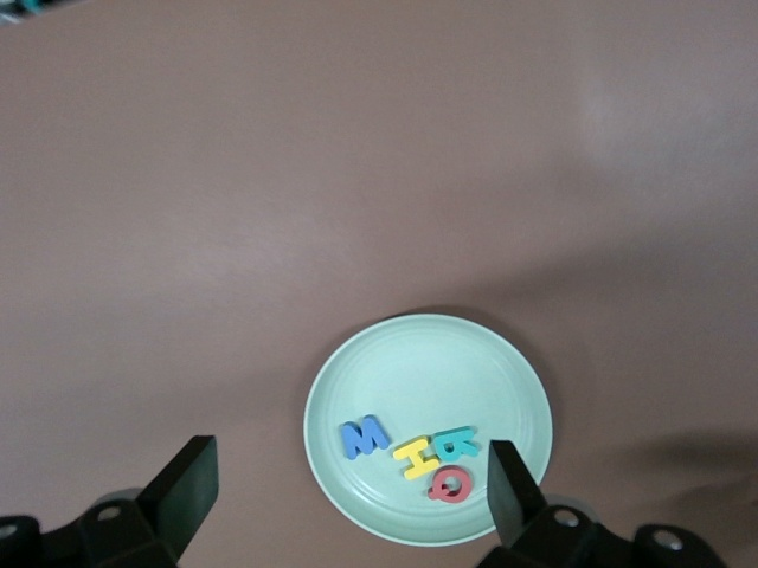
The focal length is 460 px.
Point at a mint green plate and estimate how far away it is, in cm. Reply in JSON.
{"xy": [430, 373], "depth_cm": 37.8}
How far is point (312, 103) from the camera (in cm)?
35.8
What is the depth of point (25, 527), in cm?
9.8
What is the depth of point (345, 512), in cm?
37.8
